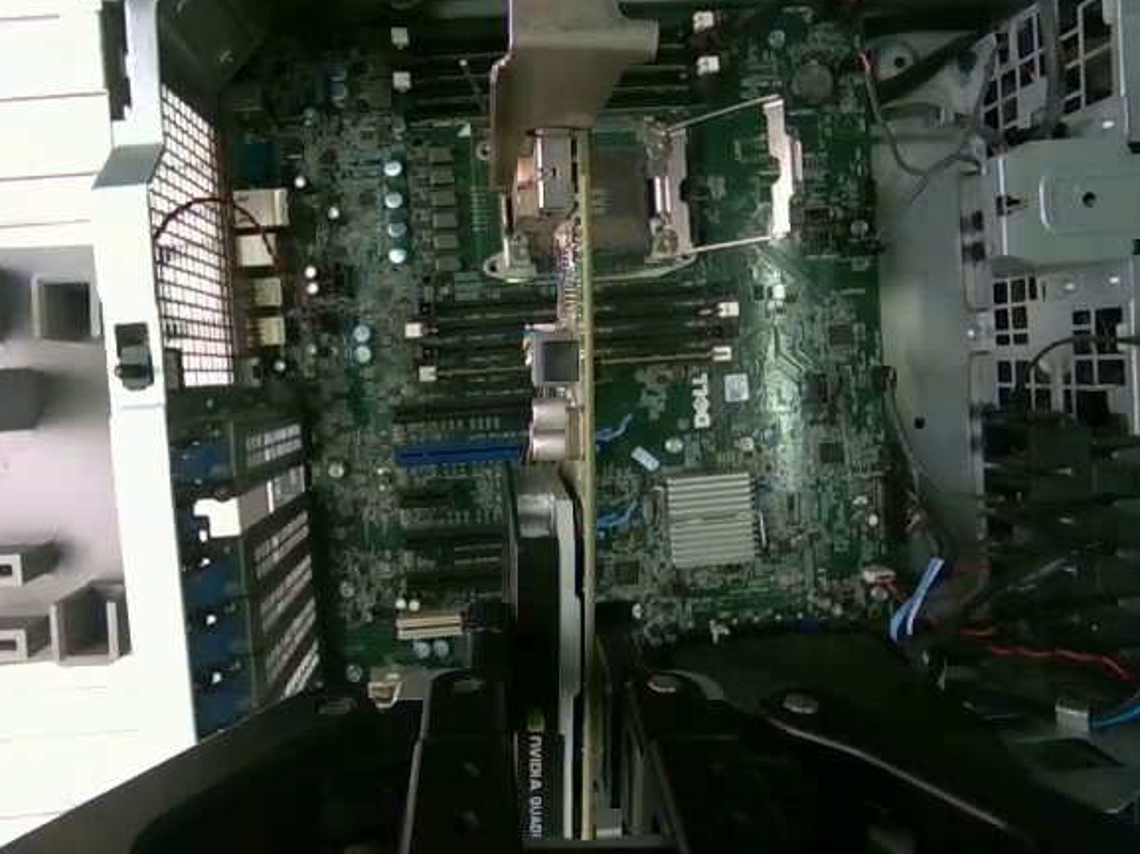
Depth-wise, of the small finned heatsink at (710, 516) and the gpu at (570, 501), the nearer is the gpu.
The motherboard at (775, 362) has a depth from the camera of 38.3 cm.
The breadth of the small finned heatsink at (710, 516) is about 4.2 cm.
